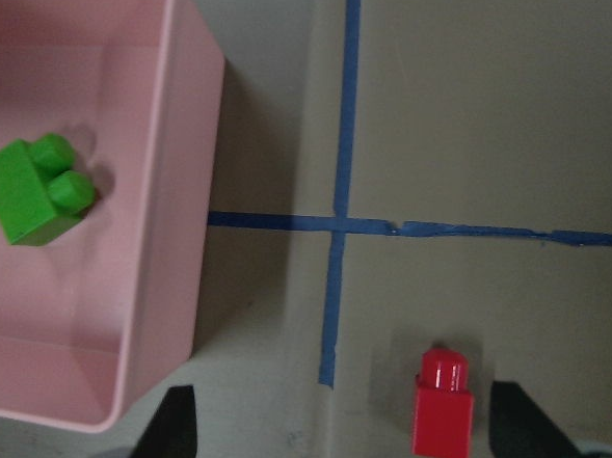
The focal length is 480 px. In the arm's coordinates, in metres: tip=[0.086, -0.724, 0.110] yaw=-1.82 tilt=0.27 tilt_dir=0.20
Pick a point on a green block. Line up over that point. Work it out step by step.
Green block: at (37, 197)
Going straight down, the gripper lands at: (351, 347)
Error right in the image ~ -0.174 m
Error up in the image ~ 0.088 m
Image right, in the arm's axes = (cos(yaw), sin(yaw)) = (cos(-1.82), sin(-1.82)) = (-0.247, -0.969)
Image up, in the arm's axes = (-sin(yaw), cos(yaw)) = (0.969, -0.247)
Move = error right * image right + error up * image up = -0.174 * (-0.247, -0.969) + 0.088 * (0.969, -0.247) = (0.128, 0.147) m
New position = tip + move = (0.086, -0.724) + (0.128, 0.147) = (0.214, -0.577) m
Length of the move = sqrt(0.128**2 + 0.147**2) = 0.195 m
Lined up to begin with (within 0.02 m)? 0.195 >= 0.02, so no
